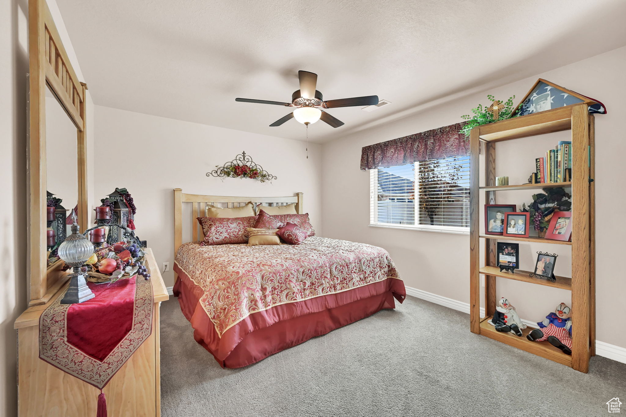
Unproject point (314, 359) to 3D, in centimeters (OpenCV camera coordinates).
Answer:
(1, 121, 212)

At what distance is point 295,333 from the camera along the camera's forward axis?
92.3 inches

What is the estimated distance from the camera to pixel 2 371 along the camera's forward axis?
958mm

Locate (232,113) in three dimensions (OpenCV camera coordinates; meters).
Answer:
(-1.06, -1.25, 3.49)

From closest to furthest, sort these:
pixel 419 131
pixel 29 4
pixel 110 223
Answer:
pixel 29 4
pixel 110 223
pixel 419 131

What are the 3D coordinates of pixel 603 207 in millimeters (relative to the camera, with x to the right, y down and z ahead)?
(2399, -10, 2193)

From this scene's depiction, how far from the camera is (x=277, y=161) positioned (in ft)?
15.4

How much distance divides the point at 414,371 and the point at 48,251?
7.77ft

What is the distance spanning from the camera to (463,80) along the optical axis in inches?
103

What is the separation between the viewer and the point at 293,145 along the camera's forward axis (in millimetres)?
4887

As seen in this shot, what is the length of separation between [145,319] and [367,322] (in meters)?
2.19

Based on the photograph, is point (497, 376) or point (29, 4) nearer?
point (29, 4)

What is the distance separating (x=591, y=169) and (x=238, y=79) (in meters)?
3.14

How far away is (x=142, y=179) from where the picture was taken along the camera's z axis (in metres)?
3.53

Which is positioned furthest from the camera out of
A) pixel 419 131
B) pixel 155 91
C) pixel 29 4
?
pixel 419 131

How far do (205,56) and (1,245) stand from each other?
1.88 m

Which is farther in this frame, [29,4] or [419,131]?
[419,131]

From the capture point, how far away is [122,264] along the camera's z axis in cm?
147

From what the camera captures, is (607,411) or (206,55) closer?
(607,411)

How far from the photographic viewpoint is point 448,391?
175cm

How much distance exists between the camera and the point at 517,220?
239cm

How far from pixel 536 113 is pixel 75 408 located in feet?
11.3

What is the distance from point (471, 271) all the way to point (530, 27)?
2.02 m
